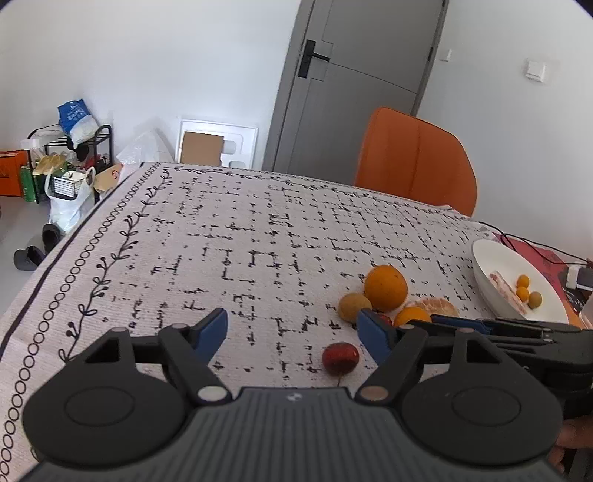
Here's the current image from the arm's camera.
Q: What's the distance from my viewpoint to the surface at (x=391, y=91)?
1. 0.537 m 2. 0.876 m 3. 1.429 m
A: 3.
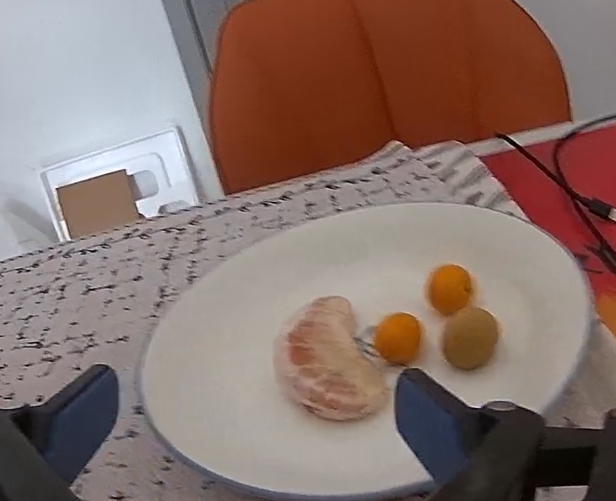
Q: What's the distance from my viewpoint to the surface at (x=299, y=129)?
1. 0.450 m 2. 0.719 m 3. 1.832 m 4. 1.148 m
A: 2.
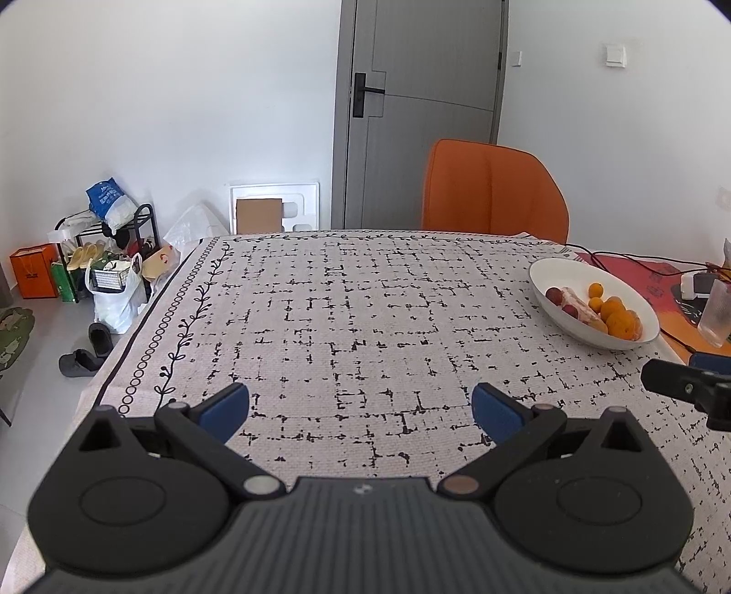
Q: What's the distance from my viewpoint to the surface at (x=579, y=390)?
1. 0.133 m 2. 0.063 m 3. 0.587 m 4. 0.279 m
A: 4.
